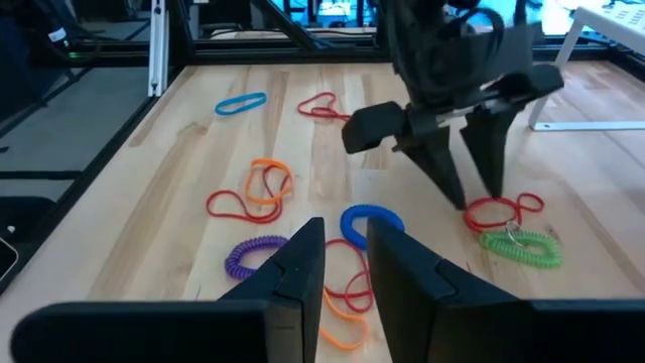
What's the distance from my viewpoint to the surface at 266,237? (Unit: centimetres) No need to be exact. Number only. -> 28
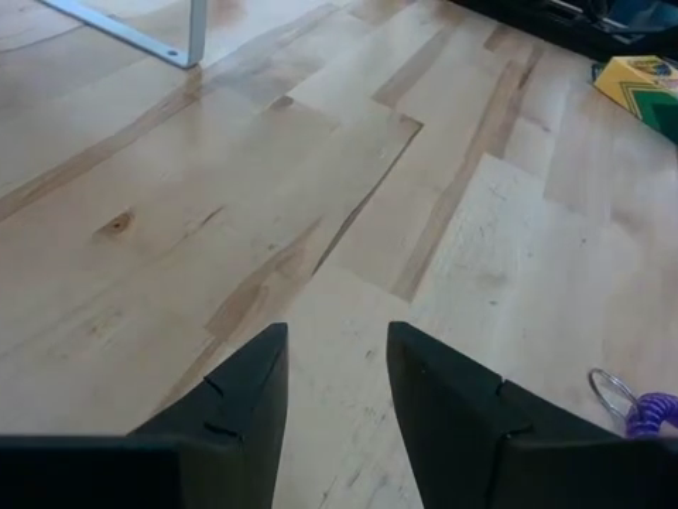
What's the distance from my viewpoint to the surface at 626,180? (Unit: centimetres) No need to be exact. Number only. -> 34
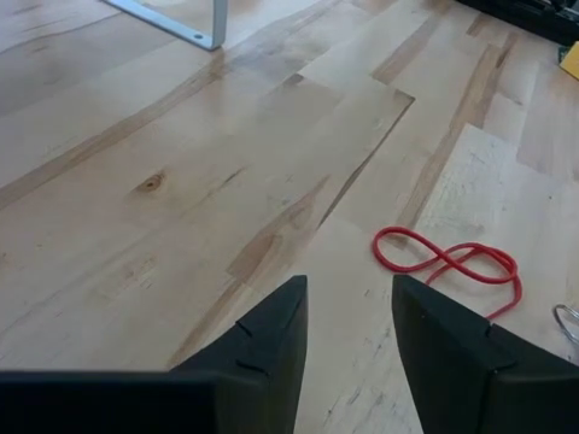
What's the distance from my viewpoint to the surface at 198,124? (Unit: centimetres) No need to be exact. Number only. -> 24
